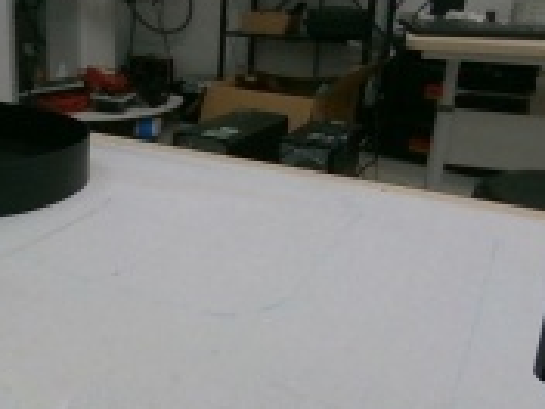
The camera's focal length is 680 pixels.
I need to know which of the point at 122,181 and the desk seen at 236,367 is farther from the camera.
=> The point at 122,181
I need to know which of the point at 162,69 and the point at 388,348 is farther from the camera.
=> The point at 162,69
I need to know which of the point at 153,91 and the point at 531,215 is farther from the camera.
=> The point at 153,91
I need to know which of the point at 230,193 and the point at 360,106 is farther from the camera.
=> The point at 360,106
